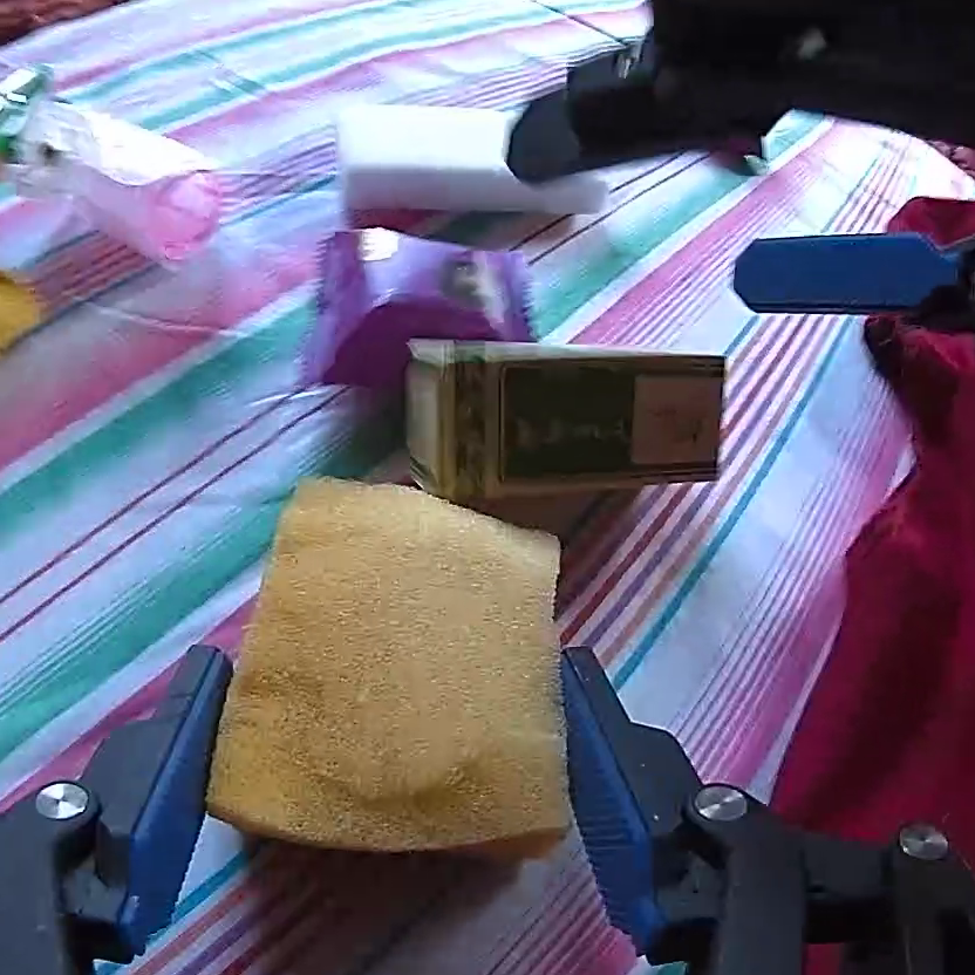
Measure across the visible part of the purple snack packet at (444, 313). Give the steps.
Actual size ~ 5.6 cm
Endpoints: (316, 304), (529, 320)
Size in pixels = sqrt((529 - 316)**2 + (320 - 304)**2) = 214 px
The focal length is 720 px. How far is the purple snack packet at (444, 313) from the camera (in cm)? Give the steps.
Distance = focal length * actual size / size in pixels = 720 * 5.6 / 214 = 18.8 cm
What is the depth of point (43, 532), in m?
0.157
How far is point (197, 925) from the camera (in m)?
0.112
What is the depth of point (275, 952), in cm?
11.0
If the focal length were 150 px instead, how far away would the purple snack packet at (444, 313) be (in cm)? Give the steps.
Distance = focal length * actual size / size in pixels = 150 * 5.6 / 214 = 3.9 cm
